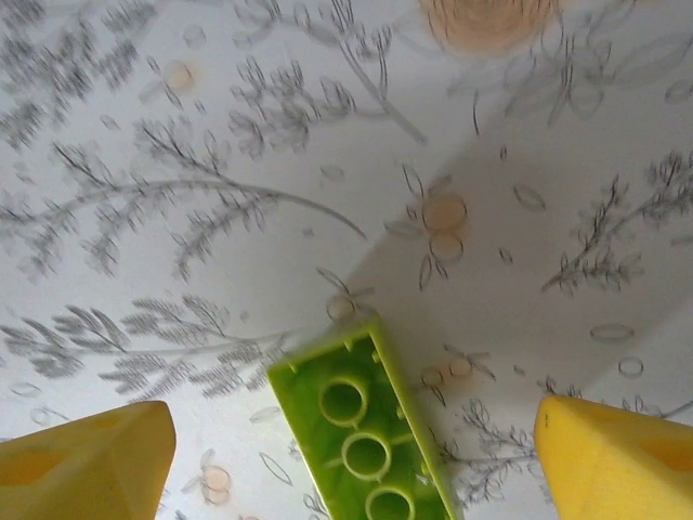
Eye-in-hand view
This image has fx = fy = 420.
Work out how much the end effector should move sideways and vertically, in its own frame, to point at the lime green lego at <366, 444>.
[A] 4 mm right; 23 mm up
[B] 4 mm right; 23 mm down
[B] 4 mm right; 23 mm down
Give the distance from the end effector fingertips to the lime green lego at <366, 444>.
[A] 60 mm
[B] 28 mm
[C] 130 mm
[B] 28 mm
